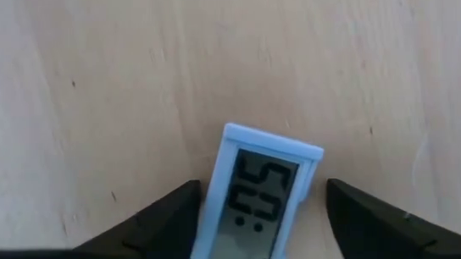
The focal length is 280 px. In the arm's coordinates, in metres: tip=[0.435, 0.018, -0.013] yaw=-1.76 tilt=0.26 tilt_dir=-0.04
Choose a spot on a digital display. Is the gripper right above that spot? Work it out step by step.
Digital display: pixel (263, 173)
Where the gripper would land: (266, 191)
Offset right in the picture ≈ -0.002 m
Offset up in the picture ≈ 0.010 m
Picture right, in the arm's axes = (cos(yaw), sin(yaw)) = (cos(-1.76), sin(-1.76)) = (-0.188, -0.982)
Picture up, in the arm's axes = (-sin(yaw), cos(yaw)) = (0.982, -0.188)
Move = offset right × picture right + offset up × picture up = -0.002 × (-0.188, -0.982) + 0.010 × (0.982, -0.188) = (0.010, 0.000) m
Target = tip + move = (0.435, 0.018) + (0.010, 0.000) = (0.445, 0.018) m
Distance to move = √(0.010² + 0.000²) = 0.010 m
Lined up (within 0.02 m)? 0.010 < 0.02, so yes
